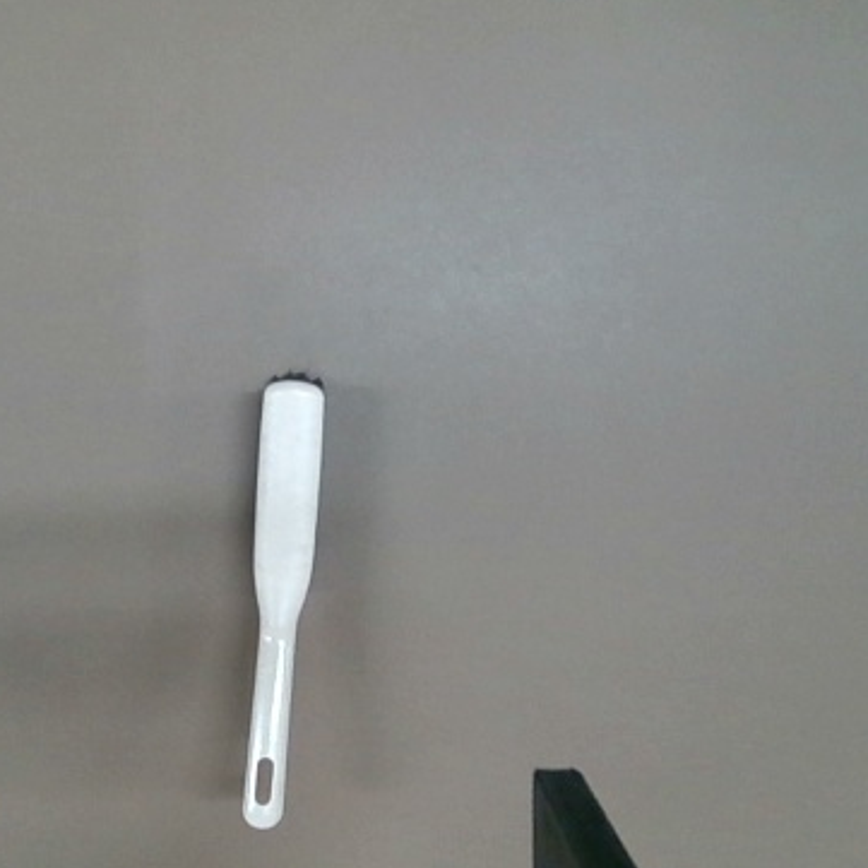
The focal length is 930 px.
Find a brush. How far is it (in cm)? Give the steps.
Location: (284, 592)
Endpoints: (265, 829), (295, 378)
Size in the image = √((295 - 265)² + (829 - 378)²) = 452 px
Real size ≈ 27.6 cm
Distance from the camera = focal length × real size / size in the image = 930 × 27.6 / 452 = 56.8 cm
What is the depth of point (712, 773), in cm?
64.9
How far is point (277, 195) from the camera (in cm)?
61.9
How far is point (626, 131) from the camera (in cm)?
61.4
